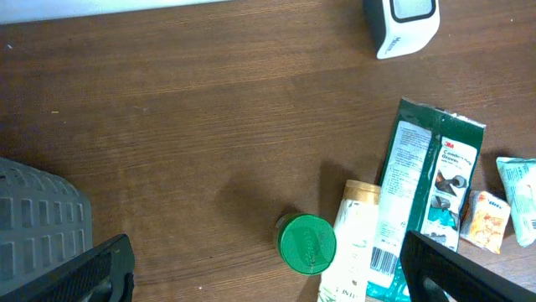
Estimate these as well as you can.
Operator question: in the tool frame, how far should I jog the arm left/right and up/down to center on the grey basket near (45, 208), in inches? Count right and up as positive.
[-8.4, -3.6]
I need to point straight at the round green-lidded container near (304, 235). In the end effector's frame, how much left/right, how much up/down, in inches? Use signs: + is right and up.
[+1.6, -5.9]
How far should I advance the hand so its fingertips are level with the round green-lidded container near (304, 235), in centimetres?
16.5
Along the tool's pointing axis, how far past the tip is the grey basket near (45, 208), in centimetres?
13.7
